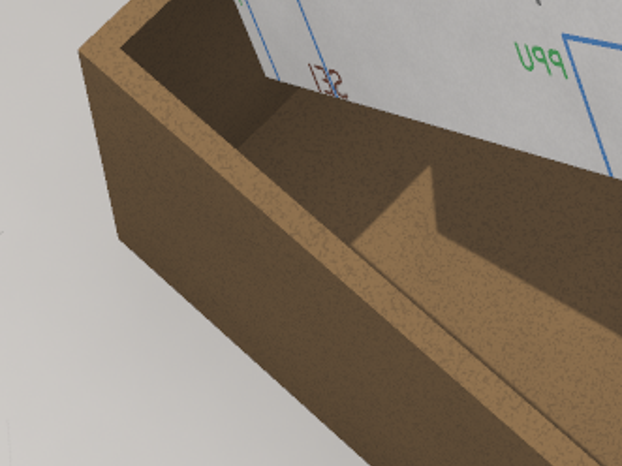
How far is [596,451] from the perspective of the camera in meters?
0.527

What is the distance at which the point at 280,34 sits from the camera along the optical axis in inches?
17.27

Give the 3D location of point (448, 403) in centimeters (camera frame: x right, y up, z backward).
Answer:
(3.0, -3.7, -42.8)

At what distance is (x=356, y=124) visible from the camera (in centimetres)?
55.9

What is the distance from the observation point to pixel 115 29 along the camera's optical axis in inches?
17.27

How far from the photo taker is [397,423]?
473 millimetres

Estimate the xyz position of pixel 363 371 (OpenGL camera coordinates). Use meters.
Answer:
(0.012, -0.032, -0.460)

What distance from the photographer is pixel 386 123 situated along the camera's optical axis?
560 mm

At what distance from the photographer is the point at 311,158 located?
0.555 meters

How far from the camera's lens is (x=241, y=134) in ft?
1.803

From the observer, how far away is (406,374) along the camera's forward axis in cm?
43.6
